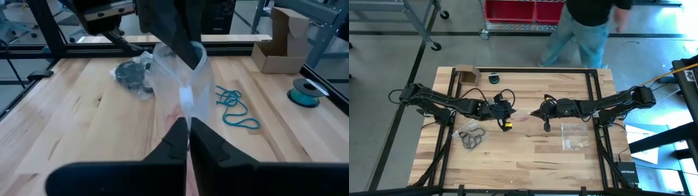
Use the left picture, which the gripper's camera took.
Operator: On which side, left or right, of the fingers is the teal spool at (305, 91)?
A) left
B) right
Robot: B
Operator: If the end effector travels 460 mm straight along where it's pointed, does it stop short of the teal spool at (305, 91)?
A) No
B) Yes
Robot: A
